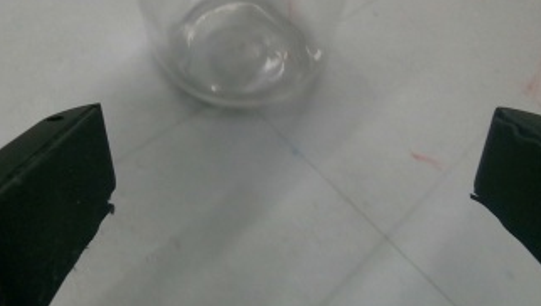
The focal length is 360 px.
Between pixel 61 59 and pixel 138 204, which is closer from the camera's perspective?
pixel 138 204

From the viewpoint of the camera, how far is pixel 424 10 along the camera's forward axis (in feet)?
0.667

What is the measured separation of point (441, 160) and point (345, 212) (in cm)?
5.1

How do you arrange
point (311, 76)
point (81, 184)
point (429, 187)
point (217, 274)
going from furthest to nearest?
point (311, 76) → point (429, 187) → point (217, 274) → point (81, 184)

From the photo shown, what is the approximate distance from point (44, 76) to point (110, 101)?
0.111 feet

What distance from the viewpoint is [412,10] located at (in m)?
0.203

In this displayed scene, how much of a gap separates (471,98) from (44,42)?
0.679 feet

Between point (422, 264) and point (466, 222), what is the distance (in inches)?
1.06

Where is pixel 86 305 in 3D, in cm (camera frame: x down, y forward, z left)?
(5.0, 12.0, 6.1)

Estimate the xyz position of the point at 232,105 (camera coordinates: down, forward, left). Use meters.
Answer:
(-0.021, 0.163, 0.017)

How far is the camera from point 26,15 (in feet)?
0.590

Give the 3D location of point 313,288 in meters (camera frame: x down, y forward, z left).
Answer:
(0.047, 0.127, -0.015)

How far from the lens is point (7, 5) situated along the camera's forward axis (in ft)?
0.597

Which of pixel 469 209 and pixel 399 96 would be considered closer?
pixel 469 209

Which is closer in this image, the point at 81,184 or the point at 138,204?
the point at 81,184

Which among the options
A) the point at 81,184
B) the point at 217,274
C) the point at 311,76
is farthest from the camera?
the point at 311,76

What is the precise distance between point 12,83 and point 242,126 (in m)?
0.104

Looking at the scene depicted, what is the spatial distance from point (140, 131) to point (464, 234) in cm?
13.7

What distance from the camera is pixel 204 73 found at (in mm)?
171

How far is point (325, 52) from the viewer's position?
0.183m

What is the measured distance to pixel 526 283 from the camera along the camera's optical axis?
133 millimetres

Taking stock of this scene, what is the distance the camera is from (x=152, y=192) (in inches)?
5.55

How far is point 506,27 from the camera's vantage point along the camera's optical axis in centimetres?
20.2
